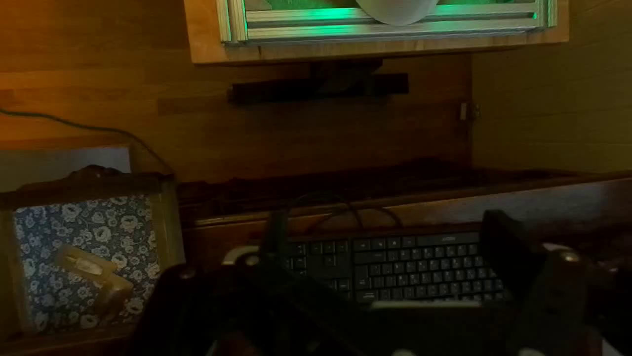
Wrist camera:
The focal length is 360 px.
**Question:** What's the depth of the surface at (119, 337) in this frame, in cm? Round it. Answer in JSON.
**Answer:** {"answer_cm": 42}

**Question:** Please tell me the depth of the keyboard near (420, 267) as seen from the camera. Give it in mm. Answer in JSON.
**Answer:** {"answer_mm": 540}

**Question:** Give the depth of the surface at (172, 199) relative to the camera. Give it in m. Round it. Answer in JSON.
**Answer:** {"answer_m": 0.48}

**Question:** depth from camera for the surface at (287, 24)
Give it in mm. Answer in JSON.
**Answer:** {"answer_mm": 532}

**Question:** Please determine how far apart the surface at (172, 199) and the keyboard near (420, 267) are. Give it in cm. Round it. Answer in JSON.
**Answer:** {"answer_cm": 37}

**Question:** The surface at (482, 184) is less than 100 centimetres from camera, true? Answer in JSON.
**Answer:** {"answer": true}

